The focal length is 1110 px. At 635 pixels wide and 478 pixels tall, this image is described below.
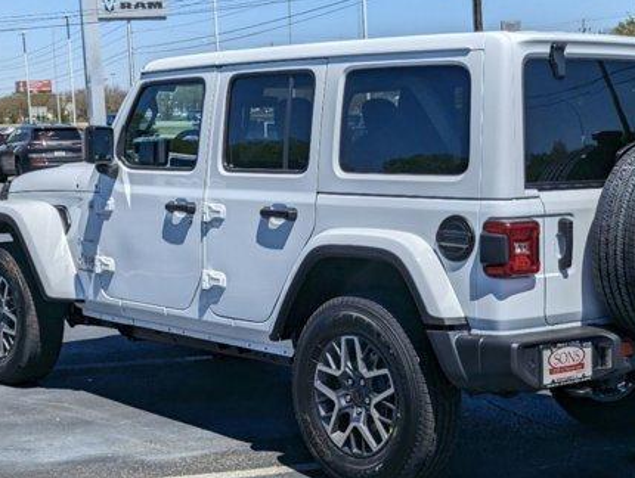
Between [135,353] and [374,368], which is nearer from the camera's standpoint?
[374,368]

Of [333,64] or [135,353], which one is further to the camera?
[135,353]

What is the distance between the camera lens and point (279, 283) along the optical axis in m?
5.26

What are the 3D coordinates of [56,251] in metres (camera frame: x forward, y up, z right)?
(6.73, -0.07, -1.55)

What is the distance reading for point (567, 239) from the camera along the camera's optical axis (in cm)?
456

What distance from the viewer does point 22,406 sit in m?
6.70

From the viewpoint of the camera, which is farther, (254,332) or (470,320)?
(254,332)

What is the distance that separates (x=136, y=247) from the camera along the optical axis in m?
6.16

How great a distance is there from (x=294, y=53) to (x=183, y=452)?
6.81 feet

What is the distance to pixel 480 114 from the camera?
4488mm

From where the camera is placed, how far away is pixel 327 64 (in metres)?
5.17

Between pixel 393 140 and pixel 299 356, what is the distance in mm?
1084

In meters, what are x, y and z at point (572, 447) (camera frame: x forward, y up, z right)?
(5.65, -1.07, 1.30)

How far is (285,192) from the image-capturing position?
5274 mm

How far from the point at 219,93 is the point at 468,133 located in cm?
168

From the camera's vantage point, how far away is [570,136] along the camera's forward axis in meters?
4.69

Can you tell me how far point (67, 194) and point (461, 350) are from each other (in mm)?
3189

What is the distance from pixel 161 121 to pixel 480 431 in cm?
245

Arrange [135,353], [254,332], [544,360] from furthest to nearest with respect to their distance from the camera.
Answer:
[135,353], [254,332], [544,360]

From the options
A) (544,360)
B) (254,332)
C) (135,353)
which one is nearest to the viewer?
(544,360)

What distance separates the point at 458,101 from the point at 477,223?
1.82 feet

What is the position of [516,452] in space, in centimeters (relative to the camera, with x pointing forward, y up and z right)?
(557, -107, 100)

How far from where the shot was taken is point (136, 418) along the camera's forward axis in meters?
6.38
